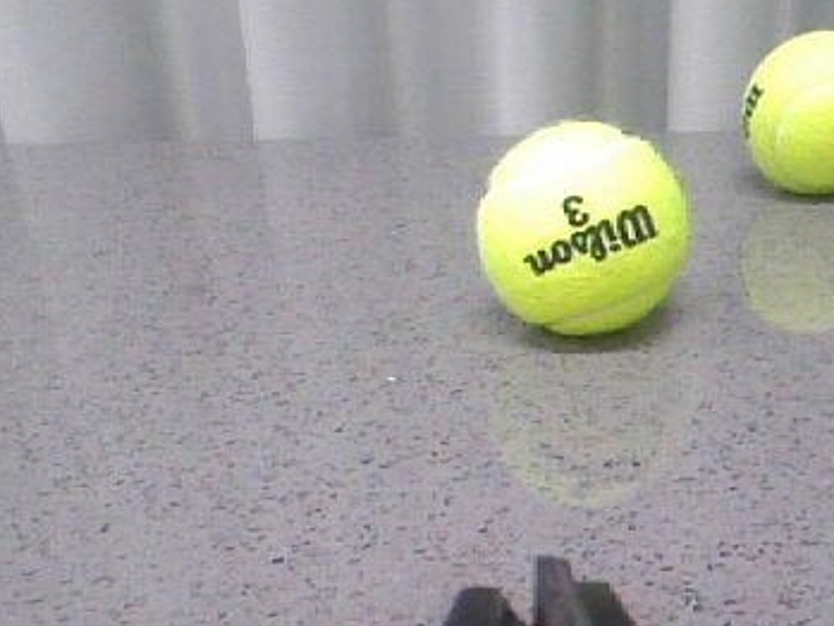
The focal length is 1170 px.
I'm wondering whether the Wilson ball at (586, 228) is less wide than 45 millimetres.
no

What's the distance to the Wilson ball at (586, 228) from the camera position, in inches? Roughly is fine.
14 inches

